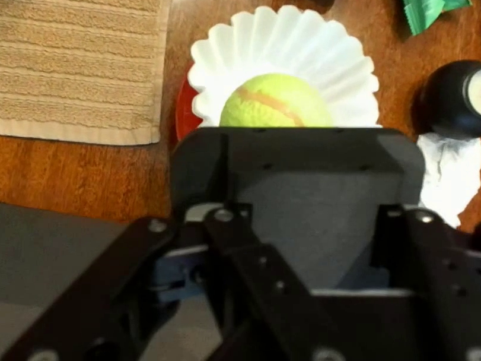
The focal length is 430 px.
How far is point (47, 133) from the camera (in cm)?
32.5
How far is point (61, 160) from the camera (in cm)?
33.0
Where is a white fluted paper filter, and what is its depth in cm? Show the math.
Pixel: (286, 42)
Edges: (193, 65), (373, 66)
Apparent span = √((373 − 193)² + (66 − 65)²) = 180 px
Actual span ≈ 12.6 cm
Depth = focal length × actual span ÷ apparent span = 430 × 12.6 ÷ 180 = 30.1 cm
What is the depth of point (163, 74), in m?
0.350
